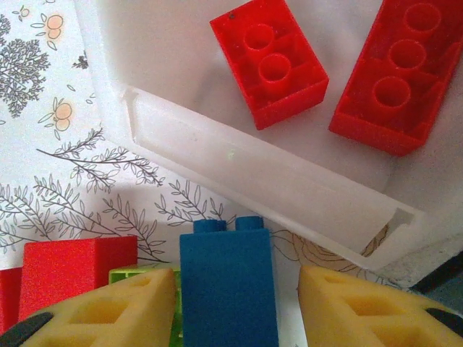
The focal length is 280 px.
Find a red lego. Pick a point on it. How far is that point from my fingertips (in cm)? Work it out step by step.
Where the fingertips would meet: pixel (237, 280), depth ≈ 9.3 cm
Red lego: pixel (282, 79), depth ≈ 10.8 cm
Ahead = object depth − fingertip depth = 10.8 − 9.3 = 1.5 cm
Right of the fingertips ≈ 1.8 cm
Down from the fingertips ≈ -7.2 cm
Total distance = √(ahead² + right² + down²) = √(1.5² + 1.8² + (-7.2)²) = 7.6 cm
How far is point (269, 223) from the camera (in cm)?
12.5
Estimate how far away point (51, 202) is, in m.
0.147
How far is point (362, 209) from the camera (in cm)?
8.0
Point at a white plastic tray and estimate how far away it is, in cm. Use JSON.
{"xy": [172, 106], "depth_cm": 9.5}
